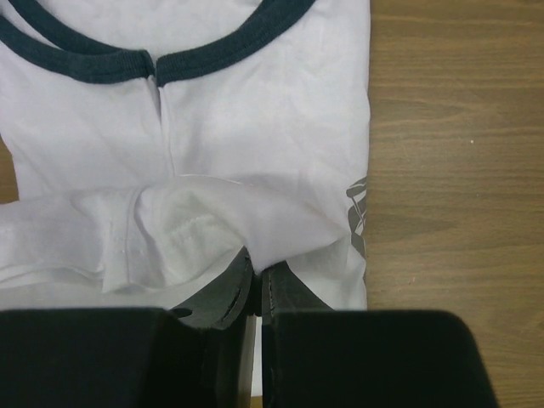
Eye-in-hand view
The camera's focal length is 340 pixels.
please estimate depth for the spot at pixel (490, 77) 0.203 m or so.
Which is nearer to us in this shot, the spot at pixel (104, 133) or the spot at pixel (268, 205)? The spot at pixel (268, 205) is closer.
Where along the depth axis is the spot at pixel (202, 235), counting from the camera? Depth: 0.148 m.
Quick one: depth of the spot at pixel (499, 52)? It's about 0.201 m away.
